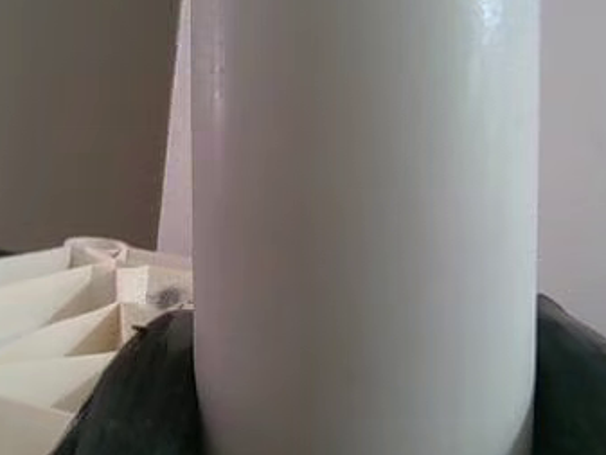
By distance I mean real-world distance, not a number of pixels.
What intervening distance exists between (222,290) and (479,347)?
23 millimetres

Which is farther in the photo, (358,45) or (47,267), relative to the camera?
(47,267)

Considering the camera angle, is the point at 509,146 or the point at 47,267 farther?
the point at 47,267

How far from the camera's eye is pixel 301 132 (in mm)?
62

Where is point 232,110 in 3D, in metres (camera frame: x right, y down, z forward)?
(-0.006, -0.010, 0.065)

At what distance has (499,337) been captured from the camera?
6.5cm

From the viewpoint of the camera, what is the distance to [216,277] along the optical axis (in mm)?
67

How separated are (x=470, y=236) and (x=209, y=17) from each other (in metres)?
0.031

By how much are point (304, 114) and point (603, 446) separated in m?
0.038

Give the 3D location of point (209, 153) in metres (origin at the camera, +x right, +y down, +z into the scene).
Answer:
(-0.009, -0.007, 0.067)

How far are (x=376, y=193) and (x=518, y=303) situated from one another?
1.8 cm

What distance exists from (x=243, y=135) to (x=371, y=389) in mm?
25

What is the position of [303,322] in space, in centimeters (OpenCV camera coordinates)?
(0.0, 0.8, 6.2)

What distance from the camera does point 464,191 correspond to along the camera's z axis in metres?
0.063

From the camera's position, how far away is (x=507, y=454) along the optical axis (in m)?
0.065

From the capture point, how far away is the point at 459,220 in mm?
63

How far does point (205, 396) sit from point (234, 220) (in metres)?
0.017

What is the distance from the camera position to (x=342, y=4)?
6.1cm

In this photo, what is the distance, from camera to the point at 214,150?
0.067 m

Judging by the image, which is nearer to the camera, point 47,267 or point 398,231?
point 398,231

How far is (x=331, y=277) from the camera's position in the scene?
0.061m
